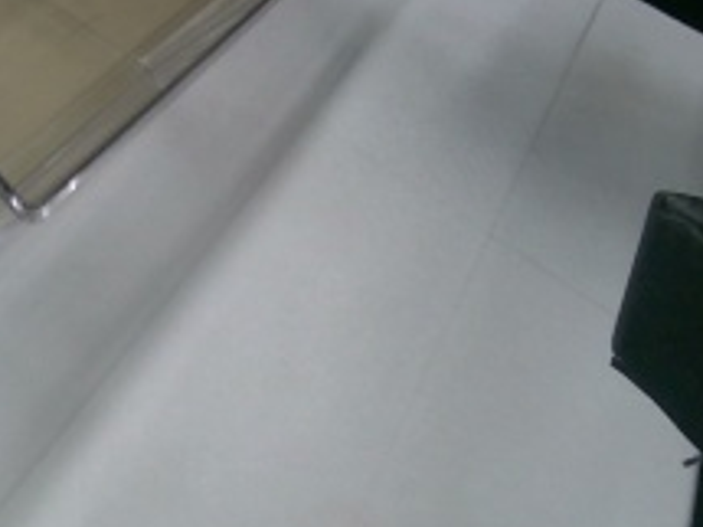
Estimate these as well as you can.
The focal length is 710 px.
How much distance separates the camera from the surface at column 335, row 430 in inches?
It's 9.6 inches away.
how far away is the surface at column 377, row 342 from the camera in this shot
Answer in inches.
Depth: 10.6 inches.
Find the real distance, not the image one, between the surface at column 344, row 397 and the surface at column 639, row 34. Answer in inches.
Approximately 12.8 inches.
Not the pixel distance, the real one: how far is the surface at column 377, row 342 from the surface at column 521, row 96 in inches?
Roughly 7.1 inches.
